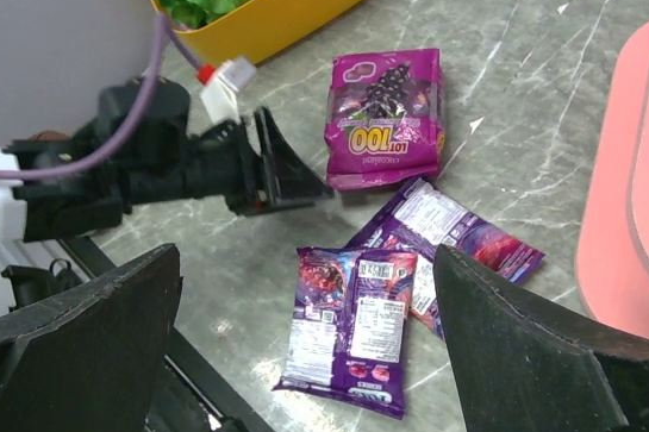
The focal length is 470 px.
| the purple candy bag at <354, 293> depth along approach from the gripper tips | 16 centimeters. |
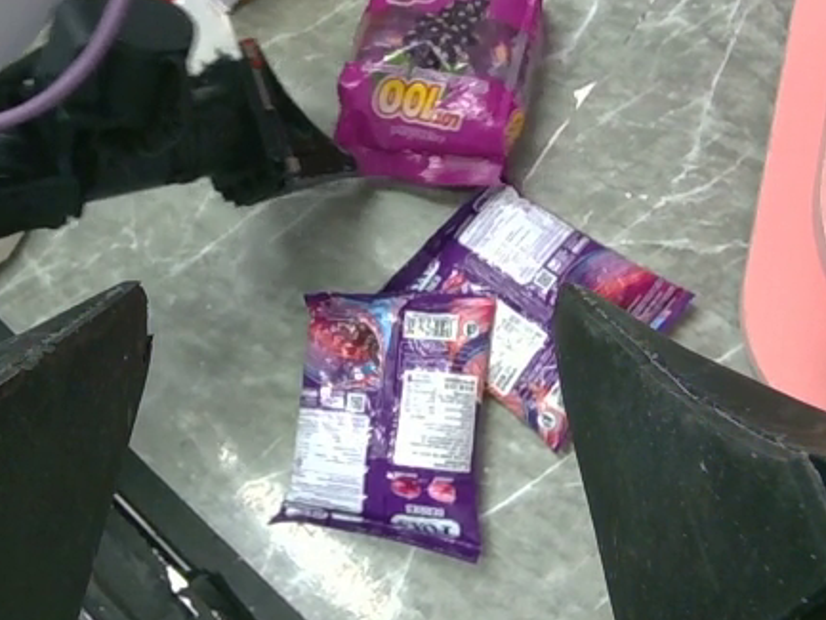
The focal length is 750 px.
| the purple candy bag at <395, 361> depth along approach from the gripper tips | 16 centimeters. |
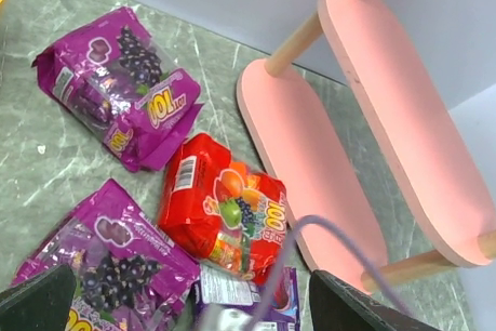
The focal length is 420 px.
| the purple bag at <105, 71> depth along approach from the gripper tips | 32 centimeters. |
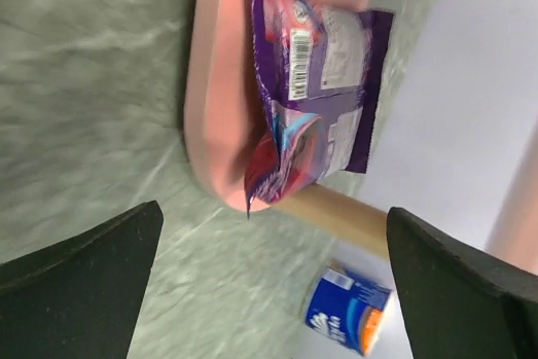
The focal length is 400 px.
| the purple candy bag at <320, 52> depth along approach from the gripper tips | 12 centimeters. |
